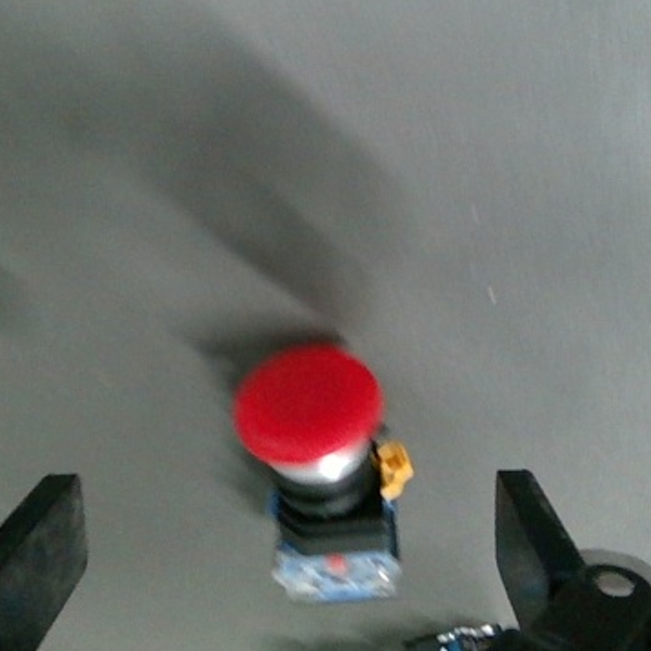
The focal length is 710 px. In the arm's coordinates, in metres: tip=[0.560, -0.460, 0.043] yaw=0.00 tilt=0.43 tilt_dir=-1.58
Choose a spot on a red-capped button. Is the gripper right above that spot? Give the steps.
Red-capped button: at (308, 402)
Going straight down, the gripper lands at: (295, 471)
Gap right in the picture ≈ 0.004 m
Gap up in the picture ≈ 0.012 m
Picture right, in the arm's axes = (cos(yaw), sin(yaw)) = (cos(0.00), sin(0.00)) = (1.000, 0.000)
Picture up, in the arm's axes = (-sin(yaw), cos(yaw)) = (0.000, 1.000)
Move = gap right * picture right + gap up * picture up = 0.004 * (1.000, 0.000) + 0.012 * (0.000, 1.000) = (0.004, 0.012) m
Goal = tip + move = (0.560, -0.460) + (0.004, 0.012) = (0.564, -0.448) m
Distance to move = sqrt(0.004^2 + 0.012^2) = 0.013 m
Lined up (within 0.02 m)? 0.013 < 0.02, so yes
